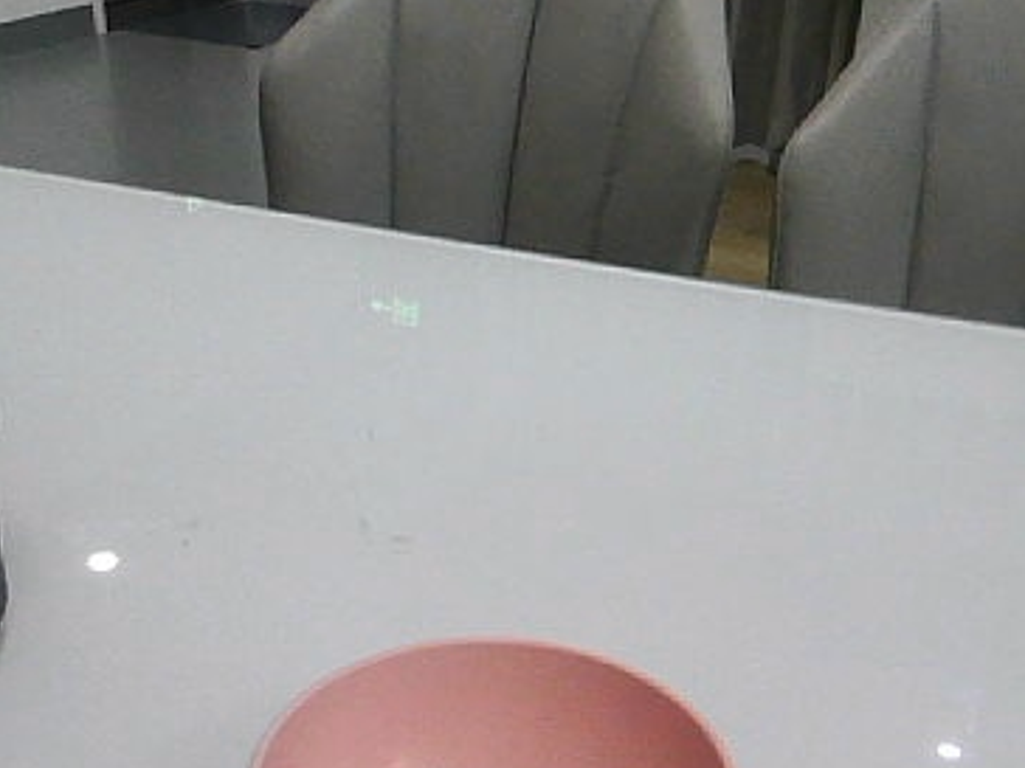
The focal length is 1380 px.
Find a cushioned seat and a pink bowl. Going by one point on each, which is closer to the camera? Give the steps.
Cushioned seat: pixel (513, 71), depth ≈ 140.0 cm
Pink bowl: pixel (530, 732), depth ≈ 43.8 cm
Depths: 43.8 < 140.0
Closer: pink bowl
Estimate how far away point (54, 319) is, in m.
0.80
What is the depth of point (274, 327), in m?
0.81
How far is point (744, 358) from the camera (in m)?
0.80
